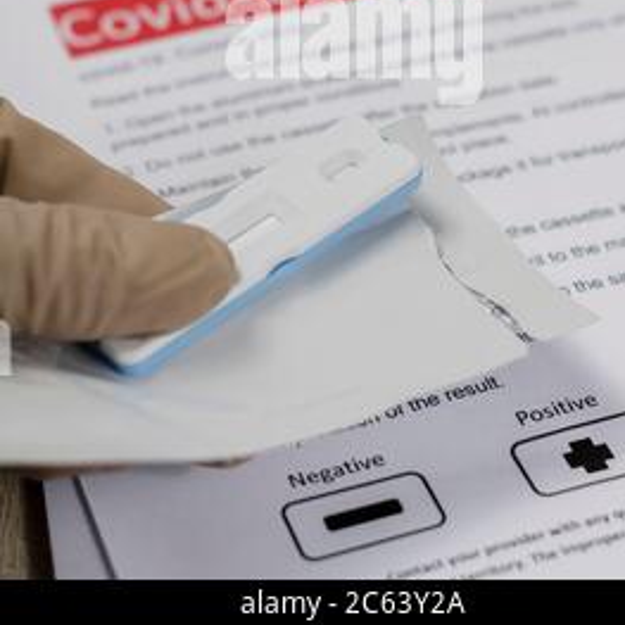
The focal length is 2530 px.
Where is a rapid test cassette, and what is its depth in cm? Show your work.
Location: (286, 224)
Endpoints: (110, 364), (398, 143)
Size in pixels = √((398 - 110)² + (364 - 143)²) = 363 px
Real size ≈ 6.6 cm
Depth = focal length × real size / size in pixels = 2530 × 6.6 / 363 = 46.0 cm
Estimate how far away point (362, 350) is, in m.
0.448
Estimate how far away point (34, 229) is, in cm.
44.2
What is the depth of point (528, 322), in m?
0.457
